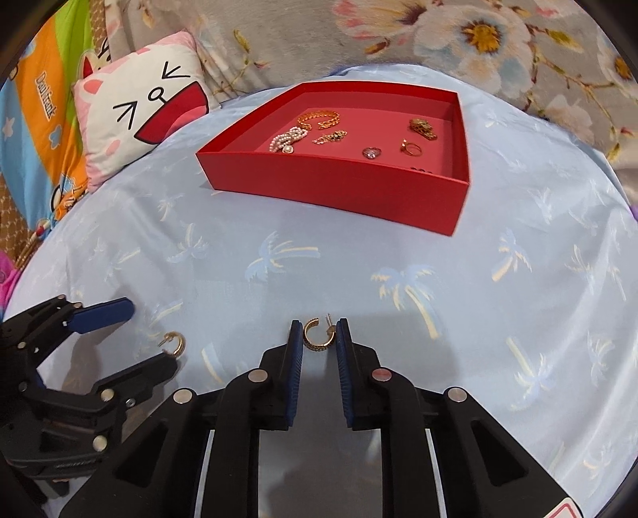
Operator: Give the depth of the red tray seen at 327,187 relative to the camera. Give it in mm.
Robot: The depth is 178 millimeters.
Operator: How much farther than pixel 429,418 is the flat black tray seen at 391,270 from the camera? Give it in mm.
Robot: There isn't a flat black tray in this view.
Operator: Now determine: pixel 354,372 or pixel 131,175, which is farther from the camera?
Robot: Pixel 131,175 is further away.
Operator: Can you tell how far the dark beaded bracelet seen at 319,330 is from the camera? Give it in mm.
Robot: I'd need a view that shows the dark beaded bracelet, and this one doesn't.
